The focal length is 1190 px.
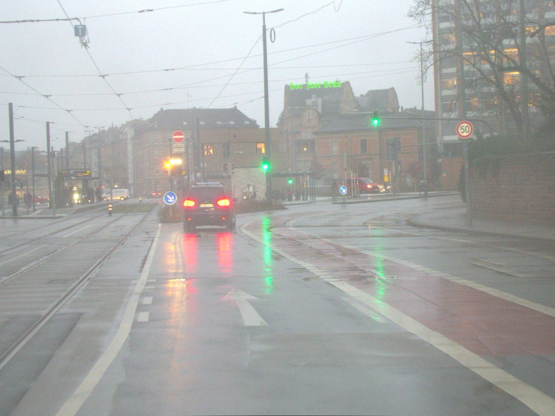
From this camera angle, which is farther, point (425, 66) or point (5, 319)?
point (425, 66)

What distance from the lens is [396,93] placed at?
135 ft

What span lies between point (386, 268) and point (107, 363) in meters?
31.5

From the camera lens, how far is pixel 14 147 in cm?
3160

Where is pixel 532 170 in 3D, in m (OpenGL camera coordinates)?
(9.11, 1.33, -42.34)

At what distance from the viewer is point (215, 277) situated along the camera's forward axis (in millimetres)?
55196

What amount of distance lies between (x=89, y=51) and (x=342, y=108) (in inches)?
474

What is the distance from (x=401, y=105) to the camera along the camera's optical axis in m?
41.2

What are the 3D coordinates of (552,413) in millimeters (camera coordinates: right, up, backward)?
(1854, -1375, -8012)

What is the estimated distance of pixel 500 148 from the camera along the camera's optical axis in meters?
49.7

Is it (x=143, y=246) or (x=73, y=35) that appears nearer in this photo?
(x=73, y=35)

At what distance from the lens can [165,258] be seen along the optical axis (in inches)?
2170

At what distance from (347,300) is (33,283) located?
19.3ft

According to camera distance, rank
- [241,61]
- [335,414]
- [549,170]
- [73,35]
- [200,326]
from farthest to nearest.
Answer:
[241,61]
[200,326]
[549,170]
[73,35]
[335,414]

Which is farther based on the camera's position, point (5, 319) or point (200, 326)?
point (200, 326)

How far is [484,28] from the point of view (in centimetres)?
4596

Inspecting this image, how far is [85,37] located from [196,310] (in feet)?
97.1

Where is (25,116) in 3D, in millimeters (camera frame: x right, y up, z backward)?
(-6685, 2405, -31500)

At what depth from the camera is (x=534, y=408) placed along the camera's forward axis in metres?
8.09

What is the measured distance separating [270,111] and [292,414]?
51978 millimetres

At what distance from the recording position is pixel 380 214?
1632 inches

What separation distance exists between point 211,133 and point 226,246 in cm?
689

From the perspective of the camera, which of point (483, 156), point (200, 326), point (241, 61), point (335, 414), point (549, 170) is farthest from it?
point (241, 61)
